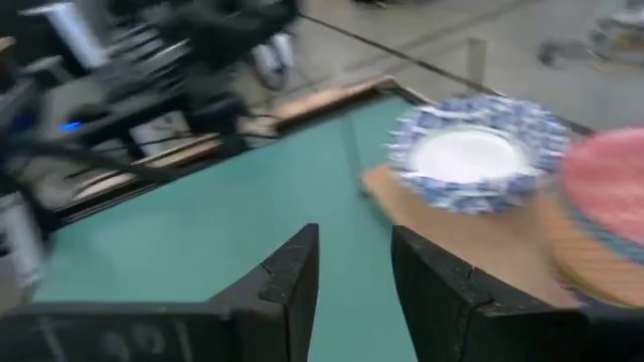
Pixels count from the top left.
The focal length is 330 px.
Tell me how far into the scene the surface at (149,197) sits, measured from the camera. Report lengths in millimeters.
620 millimeters

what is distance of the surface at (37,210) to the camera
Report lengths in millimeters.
589 millimeters

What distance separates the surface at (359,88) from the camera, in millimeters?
768 millimeters

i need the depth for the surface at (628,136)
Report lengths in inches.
9.6 inches

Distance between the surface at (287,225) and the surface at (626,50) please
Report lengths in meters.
3.090 meters

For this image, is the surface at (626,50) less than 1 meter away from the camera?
no

